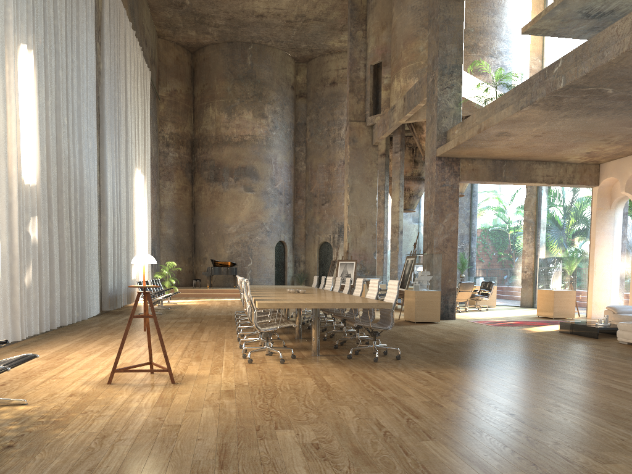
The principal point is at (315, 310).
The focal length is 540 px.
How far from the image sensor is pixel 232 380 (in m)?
5.55

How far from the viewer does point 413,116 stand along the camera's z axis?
16.3 meters

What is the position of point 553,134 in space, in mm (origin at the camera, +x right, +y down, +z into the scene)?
(4654, -3441, 10636)

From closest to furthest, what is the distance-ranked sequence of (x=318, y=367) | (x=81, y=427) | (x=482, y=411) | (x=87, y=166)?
(x=81, y=427) → (x=482, y=411) → (x=318, y=367) → (x=87, y=166)

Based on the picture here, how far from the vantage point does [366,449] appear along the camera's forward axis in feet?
11.3

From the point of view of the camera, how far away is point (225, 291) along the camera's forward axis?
23.3 metres

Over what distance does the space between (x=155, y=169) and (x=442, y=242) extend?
15.3m

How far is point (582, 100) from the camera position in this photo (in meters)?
8.54

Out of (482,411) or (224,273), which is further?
(224,273)

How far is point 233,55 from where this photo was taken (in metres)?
24.8

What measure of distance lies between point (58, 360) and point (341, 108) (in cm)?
2228

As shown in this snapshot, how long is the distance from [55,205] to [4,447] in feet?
23.5

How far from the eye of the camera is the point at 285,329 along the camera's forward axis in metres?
10.4

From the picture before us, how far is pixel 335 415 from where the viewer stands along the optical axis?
168 inches

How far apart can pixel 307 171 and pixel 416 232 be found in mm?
6574

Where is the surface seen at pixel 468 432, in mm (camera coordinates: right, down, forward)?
(1074, 861, 3830)

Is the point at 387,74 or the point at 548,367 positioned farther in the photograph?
the point at 387,74

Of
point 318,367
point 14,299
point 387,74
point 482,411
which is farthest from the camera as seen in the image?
point 387,74

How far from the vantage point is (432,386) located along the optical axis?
539cm

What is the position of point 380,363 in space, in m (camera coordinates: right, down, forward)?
(0.80, 0.65, 6.71)

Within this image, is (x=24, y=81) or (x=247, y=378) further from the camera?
(x=24, y=81)

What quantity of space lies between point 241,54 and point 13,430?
24534mm

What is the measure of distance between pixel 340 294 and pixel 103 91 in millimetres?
8864
